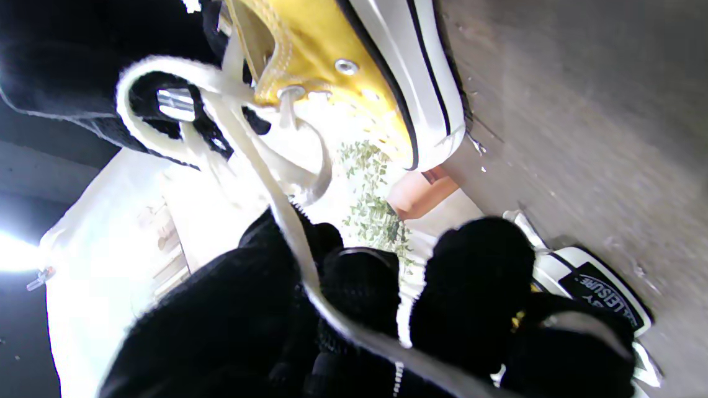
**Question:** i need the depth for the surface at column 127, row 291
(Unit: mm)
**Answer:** about 791 mm

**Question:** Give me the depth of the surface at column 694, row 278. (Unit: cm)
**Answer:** about 10.0 cm

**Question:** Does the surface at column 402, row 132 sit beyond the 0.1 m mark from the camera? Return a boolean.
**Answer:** true

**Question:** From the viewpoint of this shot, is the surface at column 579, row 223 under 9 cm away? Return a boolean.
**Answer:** false

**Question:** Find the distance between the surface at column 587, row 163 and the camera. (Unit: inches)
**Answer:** about 4.4 in

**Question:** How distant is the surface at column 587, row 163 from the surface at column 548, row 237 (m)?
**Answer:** about 0.149 m

